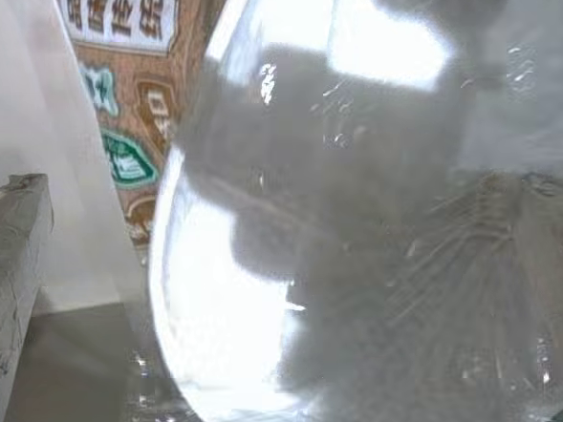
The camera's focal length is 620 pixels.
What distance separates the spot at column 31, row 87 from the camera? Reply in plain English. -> Around 33.3 centimeters.
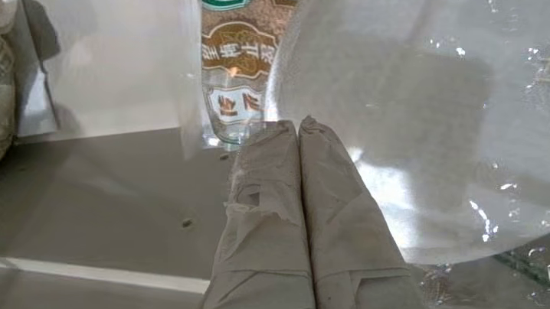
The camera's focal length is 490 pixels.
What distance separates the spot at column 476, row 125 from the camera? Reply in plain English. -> Around 15.3 centimeters.
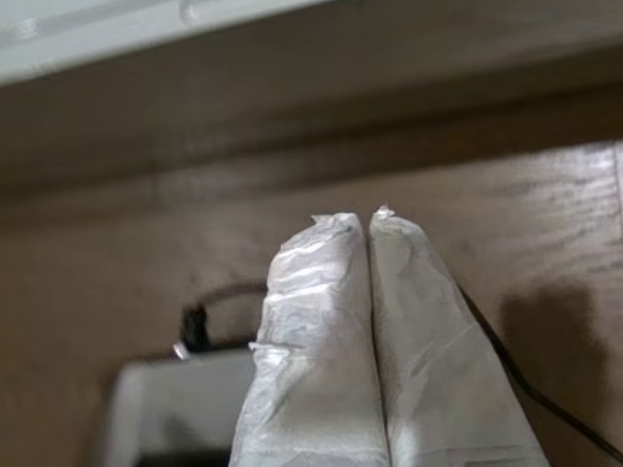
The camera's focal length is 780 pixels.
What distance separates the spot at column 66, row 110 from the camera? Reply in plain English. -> Around 50.1 centimeters.
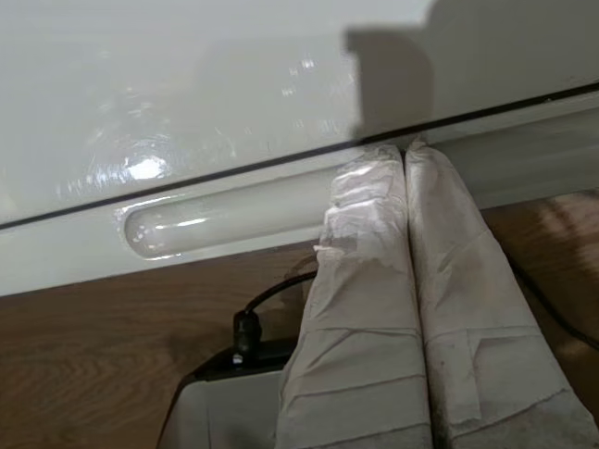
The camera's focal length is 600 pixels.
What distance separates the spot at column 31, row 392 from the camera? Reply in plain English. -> Around 107.6 centimeters.
